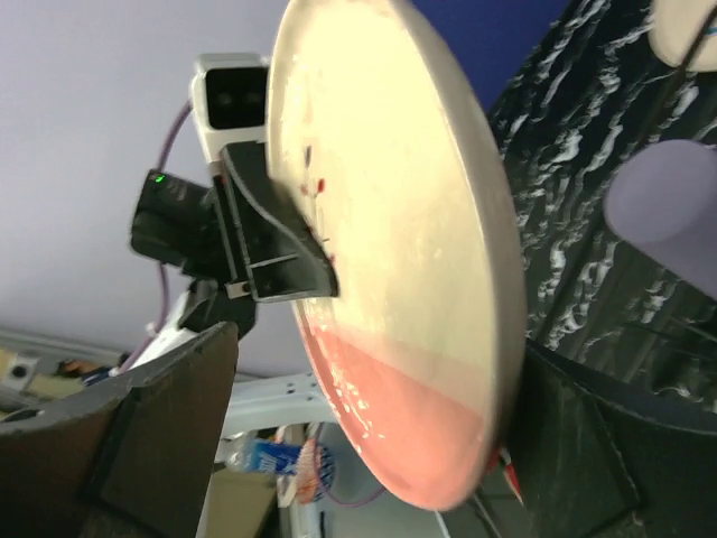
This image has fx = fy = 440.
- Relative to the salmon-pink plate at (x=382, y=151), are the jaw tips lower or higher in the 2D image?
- Lower
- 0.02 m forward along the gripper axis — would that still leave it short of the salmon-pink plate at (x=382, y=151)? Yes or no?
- Yes
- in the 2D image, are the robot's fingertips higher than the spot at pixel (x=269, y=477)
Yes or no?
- Yes
